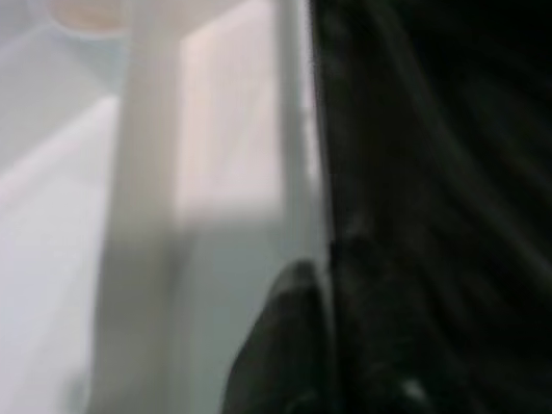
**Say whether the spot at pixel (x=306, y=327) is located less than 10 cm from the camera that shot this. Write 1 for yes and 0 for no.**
1

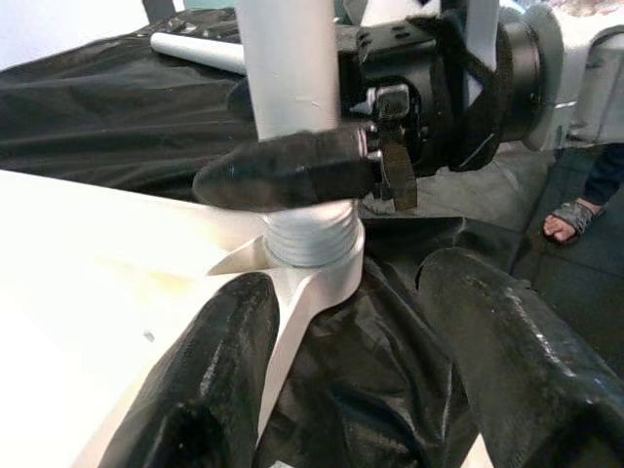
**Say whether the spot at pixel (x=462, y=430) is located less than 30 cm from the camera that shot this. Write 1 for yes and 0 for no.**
1

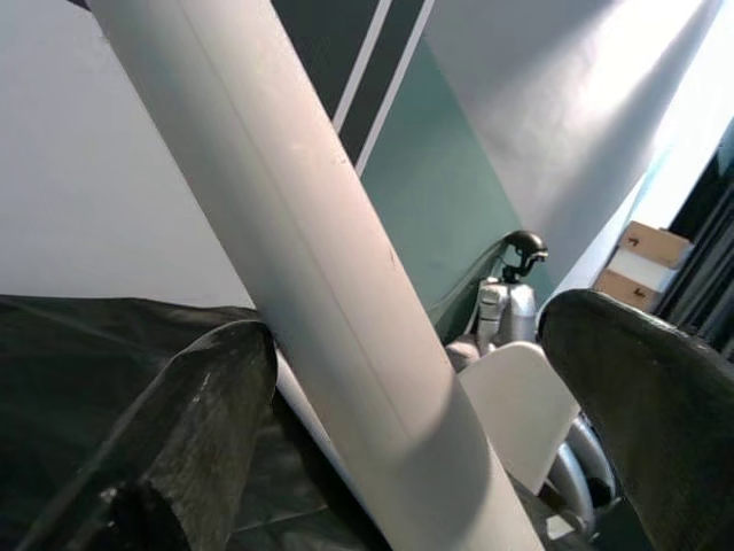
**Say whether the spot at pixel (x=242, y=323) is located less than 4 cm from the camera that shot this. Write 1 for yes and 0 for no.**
0

